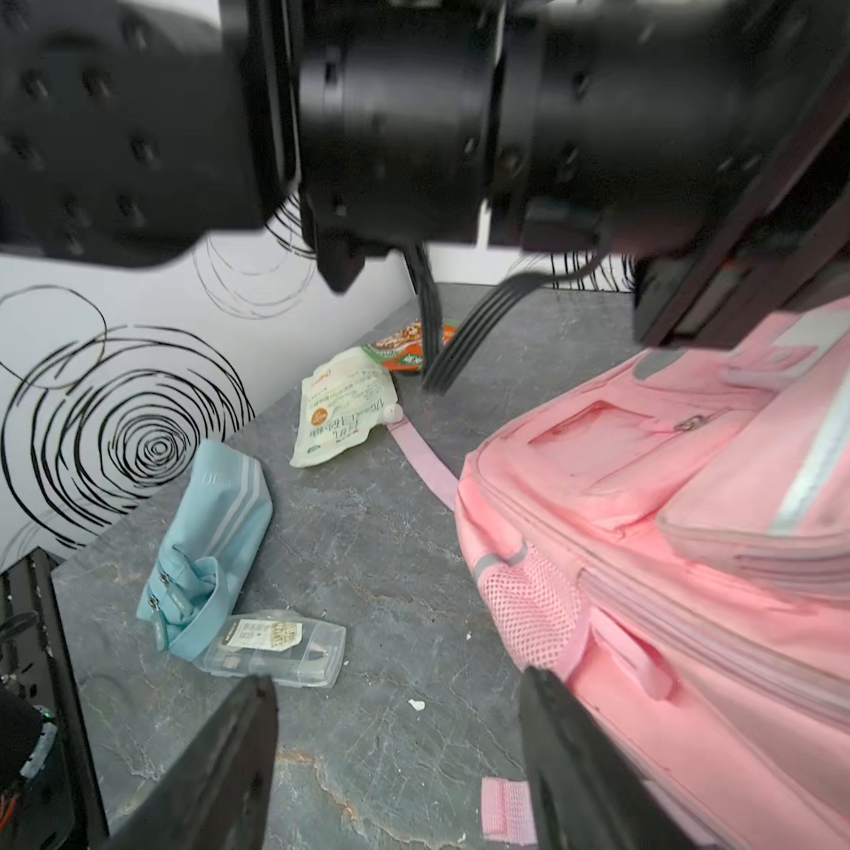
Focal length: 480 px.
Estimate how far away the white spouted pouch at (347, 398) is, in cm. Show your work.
Real size ≈ 13.7 cm
Opposite edges: (298, 424), (391, 377)
Size in pixels = √((391 - 298)² + (424 - 377)²) = 104 px
Distance from the camera = focal length × real size / size in pixels = 480 × 13.7 / 104 = 63.2 cm
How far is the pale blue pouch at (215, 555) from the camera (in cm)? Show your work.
Real size ≈ 8.3 cm
Opposite edges: (164, 536), (249, 569)
Size in pixels = √((249 - 164)² + (569 - 536)²) = 91 px
Distance from the camera = focal length × real size / size in pixels = 480 × 8.3 / 91 = 43.8 cm
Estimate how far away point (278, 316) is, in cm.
77.0
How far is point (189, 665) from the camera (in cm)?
39.8
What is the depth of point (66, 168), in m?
0.111
